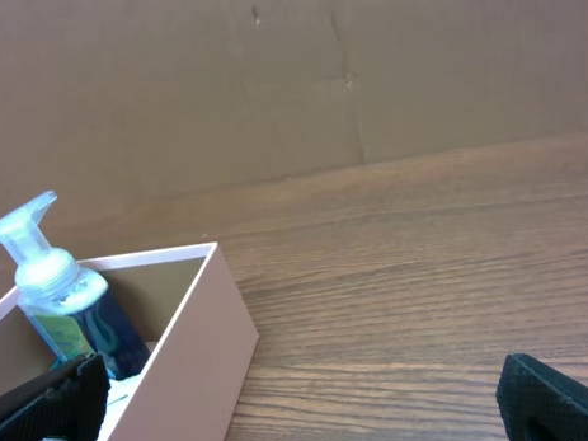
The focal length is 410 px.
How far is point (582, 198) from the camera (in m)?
0.42
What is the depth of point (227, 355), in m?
0.30
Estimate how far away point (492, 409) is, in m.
0.26
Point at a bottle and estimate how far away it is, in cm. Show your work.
Pixel: (67, 304)
Edge pixels: (14, 211), (113, 377)
Apparent span = √((113 - 14)² + (377 - 211)²) = 193 px
Physical span ≈ 15.2 cm
Distance = focal length × physical span / apparent span = 410 × 15.2 / 193 = 32.3 cm
